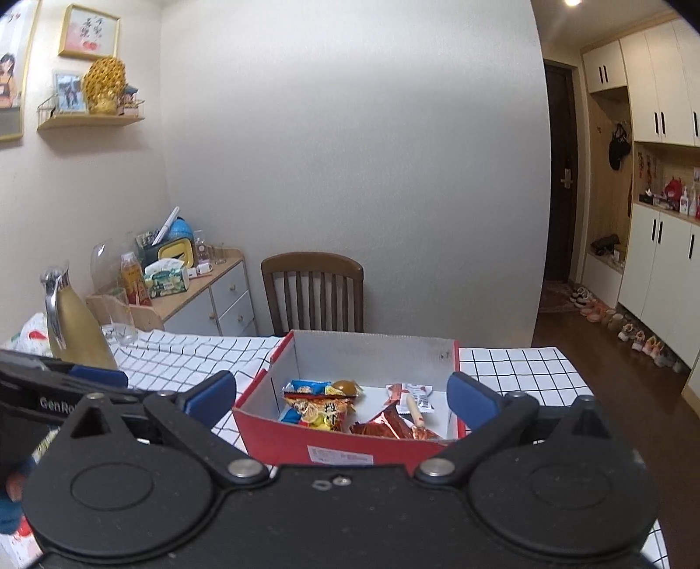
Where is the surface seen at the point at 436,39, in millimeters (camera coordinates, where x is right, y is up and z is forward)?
(340, 944, 873)

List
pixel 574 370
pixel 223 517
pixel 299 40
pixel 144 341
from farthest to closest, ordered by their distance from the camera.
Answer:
pixel 299 40 > pixel 144 341 > pixel 574 370 > pixel 223 517

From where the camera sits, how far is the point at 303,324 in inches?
54.66

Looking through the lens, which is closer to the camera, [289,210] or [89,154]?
[89,154]

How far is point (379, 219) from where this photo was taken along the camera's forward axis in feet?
3.911

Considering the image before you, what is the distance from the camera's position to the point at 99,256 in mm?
792

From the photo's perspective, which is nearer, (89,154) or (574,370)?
(574,370)

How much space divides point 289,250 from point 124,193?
2.333 feet

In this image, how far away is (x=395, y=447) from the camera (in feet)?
1.036

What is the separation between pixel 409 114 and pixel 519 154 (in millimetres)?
439

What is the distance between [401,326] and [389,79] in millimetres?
986

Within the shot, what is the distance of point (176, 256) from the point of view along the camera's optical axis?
42.51 inches

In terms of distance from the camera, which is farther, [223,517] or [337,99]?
[337,99]

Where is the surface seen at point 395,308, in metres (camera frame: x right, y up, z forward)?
(0.212, -0.039, 1.327)

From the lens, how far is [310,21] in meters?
0.900

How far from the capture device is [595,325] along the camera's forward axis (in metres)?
1.951

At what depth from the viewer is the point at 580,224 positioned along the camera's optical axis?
7.604 feet

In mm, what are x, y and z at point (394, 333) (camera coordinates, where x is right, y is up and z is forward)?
(218, -146, 1373)

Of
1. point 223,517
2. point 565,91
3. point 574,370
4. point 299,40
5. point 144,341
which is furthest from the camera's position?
point 565,91

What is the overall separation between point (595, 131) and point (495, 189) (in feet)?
6.733

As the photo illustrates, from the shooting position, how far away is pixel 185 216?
1282 millimetres

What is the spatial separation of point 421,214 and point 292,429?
100.2 centimetres

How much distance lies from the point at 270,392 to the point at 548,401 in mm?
457
